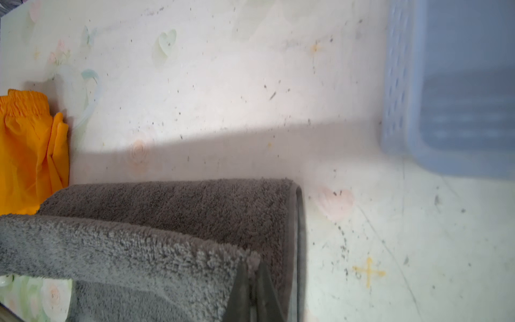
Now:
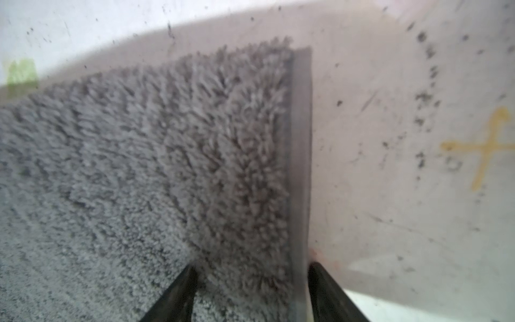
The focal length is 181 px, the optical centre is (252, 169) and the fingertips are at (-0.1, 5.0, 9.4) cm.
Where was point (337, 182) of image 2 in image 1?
[315, 276]
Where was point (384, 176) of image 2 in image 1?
[334, 276]
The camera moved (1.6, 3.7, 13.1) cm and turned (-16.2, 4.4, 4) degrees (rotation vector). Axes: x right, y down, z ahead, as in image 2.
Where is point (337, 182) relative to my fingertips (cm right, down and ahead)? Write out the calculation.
In image 1: (315, 276)
Lens distortion: small
Without the rotation = (315, 276) rotated by (16.2, -4.4, -4) degrees = (299, 210)
Parallax in x = 299 - 337 = -38 px
Pixels from centre = 299 - 252 = 47 px
Depth = (focal length × move right - pixels from centre × move ahead) / parallax = (181 × 1.6 - 47 × 13.1) / (-38) = (289.6 - 615.7) / (-38) = -326.1 / (-38) = 8.6 cm
Right of the camera = (x - centre x) × depth / focal length = (337 - 252) × 8.6 / 181 = 4.0 cm
Down from the camera = (y - centre y) × depth / focal length = (182 - 169) × 8.6 / 181 = 0.6 cm
Offset = (right, down, depth) - fingertips = (4.0, 0.6, 8.6) - (-0.1, 5.0, 9.4) = (4.1, -4.4, -0.8) cm
Would the fingertips close on that exact spot? no
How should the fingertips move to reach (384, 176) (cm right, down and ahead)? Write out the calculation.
In image 1: (334, 276)
Lens distortion: small
Without the rotation = (334, 276) rotated by (16.2, -4.4, -4) degrees = (315, 209)
Parallax in x = 315 - 384 = -69 px
Pixels from centre = 315 - 252 = 63 px
Depth = (focal length × move right - pixels from centre × move ahead) / parallax = (181 × 1.6 - 63 × 13.1) / (-69) = (289.6 - 825.3) / (-69) = -535.7 / (-69) = 7.8 cm
Right of the camera = (x - centre x) × depth / focal length = (384 - 252) × 7.8 / 181 = 5.7 cm
Down from the camera = (y - centre y) × depth / focal length = (176 - 169) × 7.8 / 181 = 0.3 cm
Offset = (right, down, depth) - fingertips = (5.7, 0.3, 7.8) - (-0.1, 5.0, 9.4) = (5.8, -4.7, -1.6) cm
Would the fingertips close on that exact spot? no
